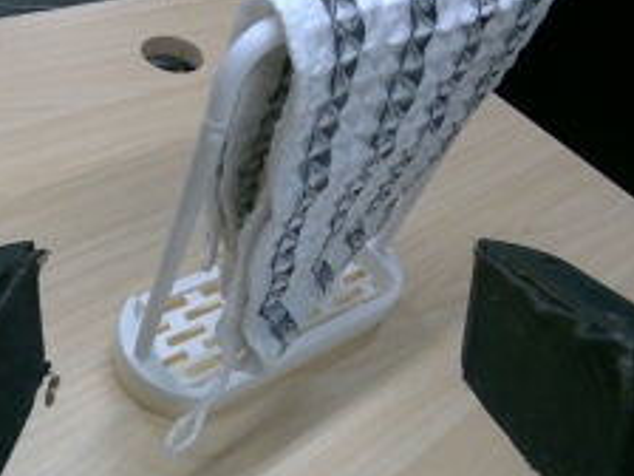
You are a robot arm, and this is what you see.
Which one's nearer, point (x=358, y=321) or point (x=318, y=18)?
=> point (x=318, y=18)
Point to the cloth. Write "can't see it" for anything that's not in the picture.
=> (x=372, y=134)
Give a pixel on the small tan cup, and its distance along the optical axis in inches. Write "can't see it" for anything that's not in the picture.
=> can't see it
Estimate the distance that separates point (x=335, y=97) and point (x=174, y=177). Answer in inches. Digits only.
=> 8.9
